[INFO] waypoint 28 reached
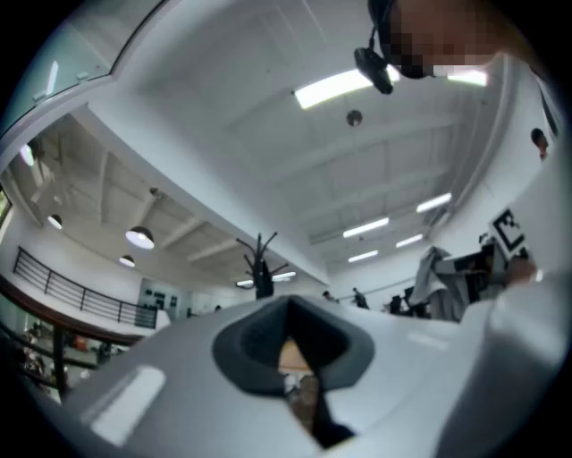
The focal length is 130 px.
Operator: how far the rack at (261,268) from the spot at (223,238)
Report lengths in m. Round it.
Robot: 4.3
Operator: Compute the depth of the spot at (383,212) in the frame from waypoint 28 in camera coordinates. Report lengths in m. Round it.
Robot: 4.0
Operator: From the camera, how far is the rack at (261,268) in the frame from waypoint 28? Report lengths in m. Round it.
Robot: 0.9
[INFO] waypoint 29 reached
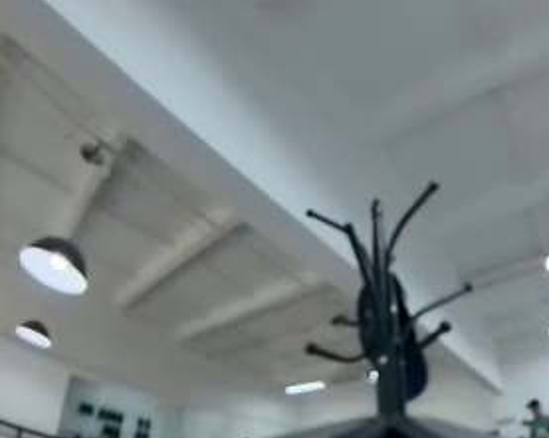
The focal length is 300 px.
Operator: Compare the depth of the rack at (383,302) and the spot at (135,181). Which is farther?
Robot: spot at (135,181)
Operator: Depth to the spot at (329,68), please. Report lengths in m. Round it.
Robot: 2.4
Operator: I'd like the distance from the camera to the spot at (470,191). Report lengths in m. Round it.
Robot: 2.8
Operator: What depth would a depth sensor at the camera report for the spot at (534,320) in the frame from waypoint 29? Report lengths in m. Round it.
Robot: 3.8
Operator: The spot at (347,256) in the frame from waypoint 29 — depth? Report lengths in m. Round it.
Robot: 1.6
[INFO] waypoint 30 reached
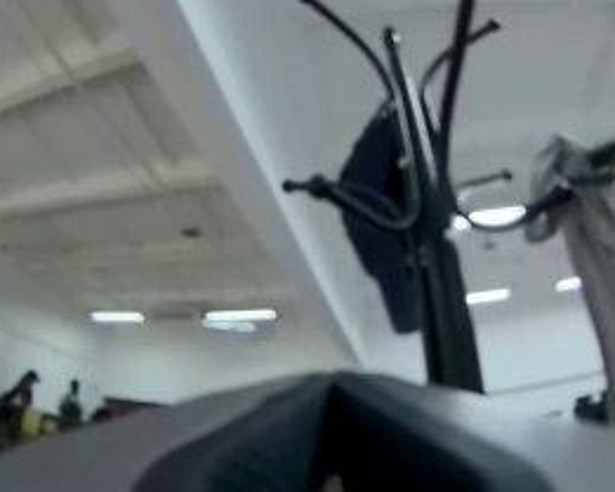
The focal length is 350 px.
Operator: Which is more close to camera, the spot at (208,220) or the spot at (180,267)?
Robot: spot at (208,220)
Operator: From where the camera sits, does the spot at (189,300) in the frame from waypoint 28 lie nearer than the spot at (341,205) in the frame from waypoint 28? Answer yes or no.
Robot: no
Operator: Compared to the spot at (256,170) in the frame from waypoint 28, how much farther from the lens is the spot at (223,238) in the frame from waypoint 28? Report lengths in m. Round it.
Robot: 2.1
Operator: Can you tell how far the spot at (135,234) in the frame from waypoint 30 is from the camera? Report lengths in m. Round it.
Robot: 4.7
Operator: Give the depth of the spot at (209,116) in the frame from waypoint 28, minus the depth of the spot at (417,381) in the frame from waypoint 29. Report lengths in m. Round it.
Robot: 1.0
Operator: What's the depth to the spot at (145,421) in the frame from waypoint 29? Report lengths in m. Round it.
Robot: 5.9
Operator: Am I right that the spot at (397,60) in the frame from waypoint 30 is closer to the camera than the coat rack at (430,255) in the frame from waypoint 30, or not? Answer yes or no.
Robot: no
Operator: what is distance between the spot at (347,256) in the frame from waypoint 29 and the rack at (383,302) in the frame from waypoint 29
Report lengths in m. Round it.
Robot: 1.1
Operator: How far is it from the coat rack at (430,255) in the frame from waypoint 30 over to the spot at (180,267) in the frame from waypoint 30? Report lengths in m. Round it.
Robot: 5.3
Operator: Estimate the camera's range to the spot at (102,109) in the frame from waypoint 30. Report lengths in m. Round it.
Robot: 3.0
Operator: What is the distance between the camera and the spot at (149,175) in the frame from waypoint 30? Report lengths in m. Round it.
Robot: 3.6
